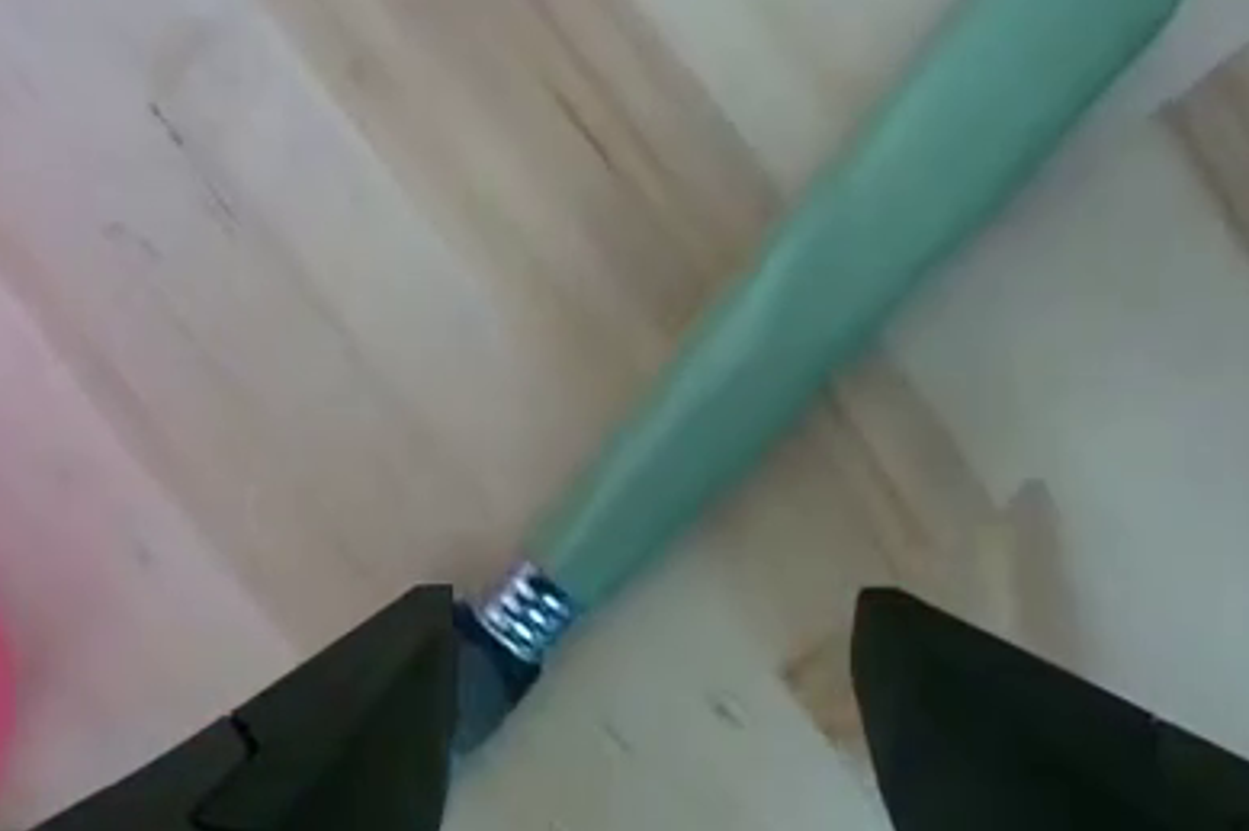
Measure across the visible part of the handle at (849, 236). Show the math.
True size ≈ 1.5 cm
Edge pixels: (805, 197), (911, 290)
Apparent size = √((911 - 805)² + (290 - 197)²) = 141 px
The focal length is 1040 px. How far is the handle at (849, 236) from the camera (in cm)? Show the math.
Distance = focal length × true size / apparent size = 1040 × 1.5 / 141 = 11.1 cm
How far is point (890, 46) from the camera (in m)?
0.114
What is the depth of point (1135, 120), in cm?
11.4
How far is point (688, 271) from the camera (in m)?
0.115
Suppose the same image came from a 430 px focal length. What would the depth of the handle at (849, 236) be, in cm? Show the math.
Distance = focal length × true size / apparent size = 430 × 1.5 / 141 = 4.6 cm
